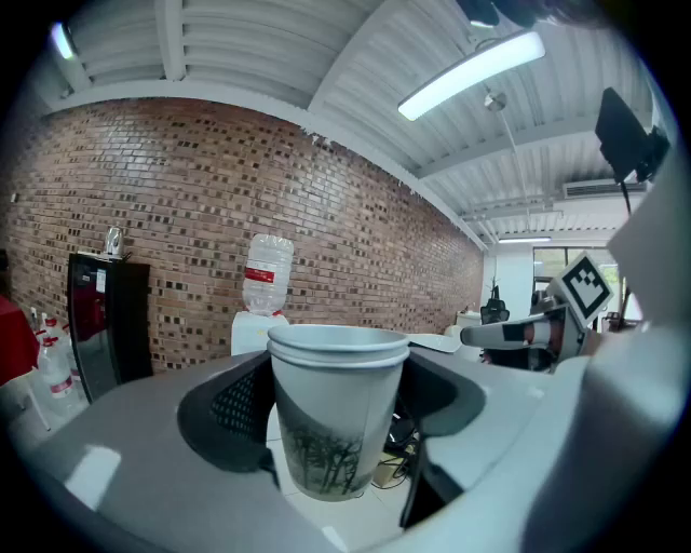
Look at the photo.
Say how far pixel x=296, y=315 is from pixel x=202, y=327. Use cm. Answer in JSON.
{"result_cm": 68.9}
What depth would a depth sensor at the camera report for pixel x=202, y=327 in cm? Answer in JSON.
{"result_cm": 87.7}
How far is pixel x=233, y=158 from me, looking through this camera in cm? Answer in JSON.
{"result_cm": 91.5}
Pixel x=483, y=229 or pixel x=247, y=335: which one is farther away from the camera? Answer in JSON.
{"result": "pixel x=483, y=229"}
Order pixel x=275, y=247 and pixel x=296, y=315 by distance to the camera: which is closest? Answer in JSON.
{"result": "pixel x=275, y=247"}
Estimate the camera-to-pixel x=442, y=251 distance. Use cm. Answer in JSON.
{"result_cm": 235.0}
